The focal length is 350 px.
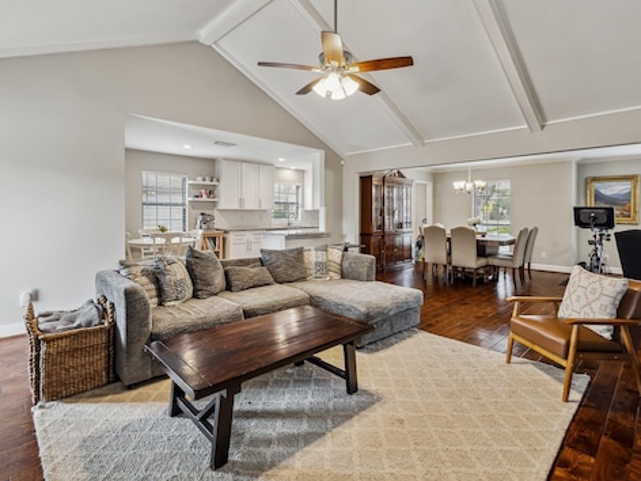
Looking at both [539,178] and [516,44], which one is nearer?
[516,44]

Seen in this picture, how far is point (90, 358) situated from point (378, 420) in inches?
78.1

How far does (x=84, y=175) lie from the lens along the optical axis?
377 centimetres

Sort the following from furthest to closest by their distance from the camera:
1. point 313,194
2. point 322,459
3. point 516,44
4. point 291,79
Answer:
point 313,194, point 291,79, point 516,44, point 322,459

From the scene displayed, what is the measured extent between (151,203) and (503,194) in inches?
298

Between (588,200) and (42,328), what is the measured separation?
8816 millimetres

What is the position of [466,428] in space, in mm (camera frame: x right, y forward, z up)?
(845, 2047, -1076)

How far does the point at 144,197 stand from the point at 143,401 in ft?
16.6

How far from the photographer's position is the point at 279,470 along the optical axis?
1.75 meters

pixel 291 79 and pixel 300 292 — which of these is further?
pixel 291 79

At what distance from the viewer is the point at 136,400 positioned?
2.40 meters

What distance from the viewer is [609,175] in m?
6.73

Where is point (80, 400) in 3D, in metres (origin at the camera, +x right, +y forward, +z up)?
(-1.57, 2.41, -1.04)

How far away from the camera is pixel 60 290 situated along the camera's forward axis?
12.3ft

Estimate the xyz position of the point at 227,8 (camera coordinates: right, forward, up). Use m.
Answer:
(-1.02, 3.74, 2.56)

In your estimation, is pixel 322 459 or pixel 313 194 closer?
pixel 322 459

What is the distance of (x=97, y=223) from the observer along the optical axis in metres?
3.88

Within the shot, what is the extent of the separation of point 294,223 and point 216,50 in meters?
4.67

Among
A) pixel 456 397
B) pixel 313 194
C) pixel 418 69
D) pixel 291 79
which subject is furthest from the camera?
pixel 313 194

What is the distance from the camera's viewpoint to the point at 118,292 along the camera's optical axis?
253 cm

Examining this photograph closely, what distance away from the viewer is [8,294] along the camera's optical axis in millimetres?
3493

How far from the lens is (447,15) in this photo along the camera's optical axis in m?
3.17

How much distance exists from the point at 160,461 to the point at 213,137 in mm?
4350
